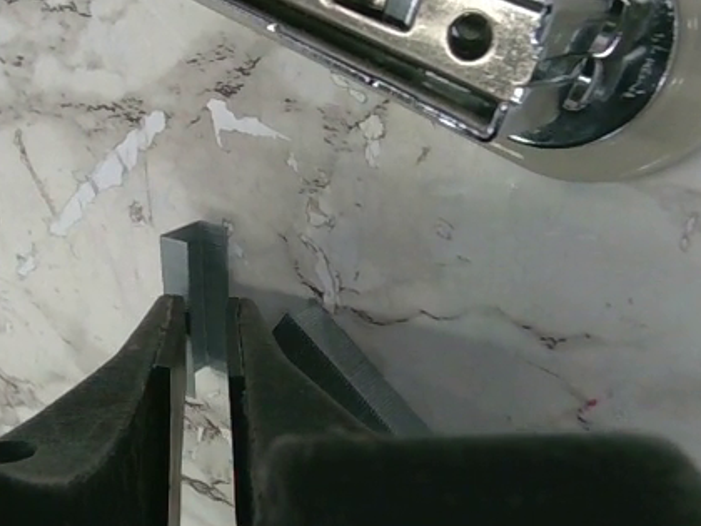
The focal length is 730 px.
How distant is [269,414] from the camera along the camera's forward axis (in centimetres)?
8.5

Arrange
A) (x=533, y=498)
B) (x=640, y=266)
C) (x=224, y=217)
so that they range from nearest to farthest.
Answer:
(x=533, y=498), (x=640, y=266), (x=224, y=217)

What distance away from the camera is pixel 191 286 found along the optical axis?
0.154m

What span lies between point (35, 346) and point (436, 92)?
0.569 feet

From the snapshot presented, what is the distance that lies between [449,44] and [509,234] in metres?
0.042

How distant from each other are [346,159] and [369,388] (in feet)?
0.140

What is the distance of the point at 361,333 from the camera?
0.461 feet

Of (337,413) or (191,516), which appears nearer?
(337,413)

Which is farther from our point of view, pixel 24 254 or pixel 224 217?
pixel 24 254

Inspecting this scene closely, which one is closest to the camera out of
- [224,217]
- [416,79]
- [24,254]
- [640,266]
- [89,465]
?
[89,465]

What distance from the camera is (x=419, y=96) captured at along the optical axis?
0.275 ft

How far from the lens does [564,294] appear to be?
0.383 ft

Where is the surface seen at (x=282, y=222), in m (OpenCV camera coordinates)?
(-0.014, -0.008, 0.143)

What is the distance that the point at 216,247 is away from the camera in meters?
0.156

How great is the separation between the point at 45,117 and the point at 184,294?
0.213 feet

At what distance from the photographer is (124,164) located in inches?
6.48

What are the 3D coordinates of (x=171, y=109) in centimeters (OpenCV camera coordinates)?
(-3.9, -3.3, 15.1)

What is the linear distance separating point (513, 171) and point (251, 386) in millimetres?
52

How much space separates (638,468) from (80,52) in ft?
0.519

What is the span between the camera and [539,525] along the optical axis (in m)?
0.034

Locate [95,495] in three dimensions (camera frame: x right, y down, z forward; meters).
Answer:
(-0.020, 0.018, 0.055)

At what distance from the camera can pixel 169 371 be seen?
4.05 inches

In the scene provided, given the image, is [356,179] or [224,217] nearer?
[356,179]
